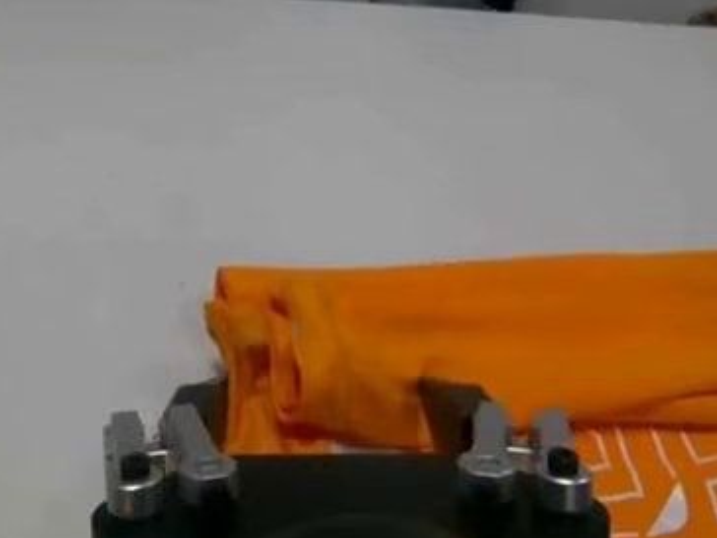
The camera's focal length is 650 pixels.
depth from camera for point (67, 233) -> 11.1 inches
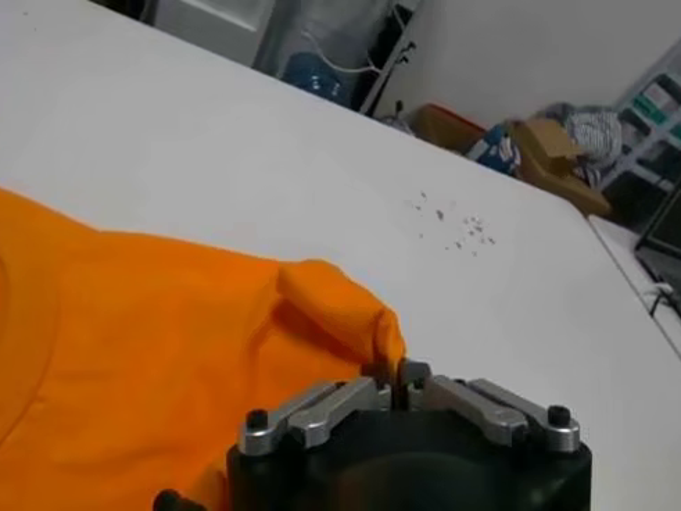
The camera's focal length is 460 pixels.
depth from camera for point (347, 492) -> 5.5 inches
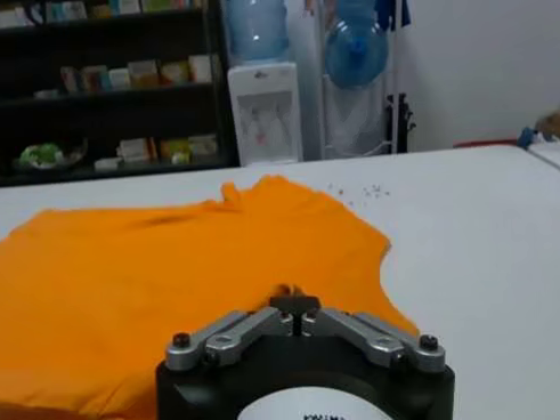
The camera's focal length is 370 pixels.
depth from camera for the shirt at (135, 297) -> 15.6 inches
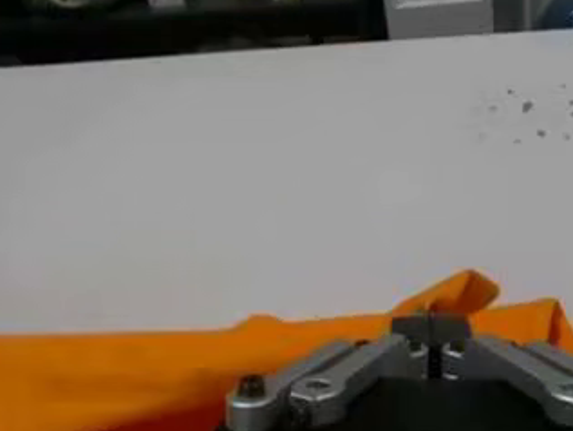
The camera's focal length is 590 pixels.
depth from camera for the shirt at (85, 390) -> 14.0 inches
